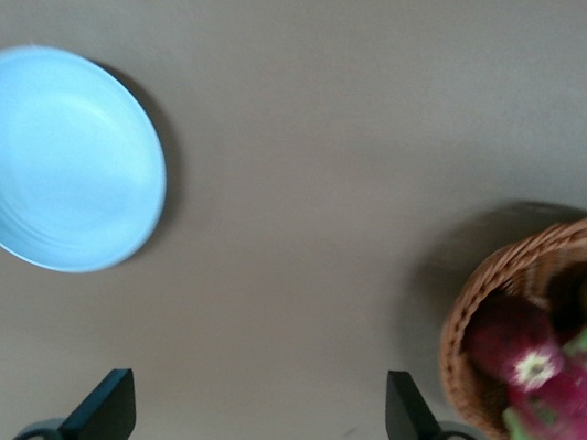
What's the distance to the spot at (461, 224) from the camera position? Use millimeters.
The depth is 412 mm.
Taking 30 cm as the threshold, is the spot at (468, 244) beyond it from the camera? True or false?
True.
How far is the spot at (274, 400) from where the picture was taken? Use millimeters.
470 mm, roughly.
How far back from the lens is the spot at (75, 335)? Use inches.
I'd estimate 17.8 in.
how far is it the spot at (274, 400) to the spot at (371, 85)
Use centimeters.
Looks like 34.5 cm.
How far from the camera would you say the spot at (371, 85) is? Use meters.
Roughly 0.379 m.
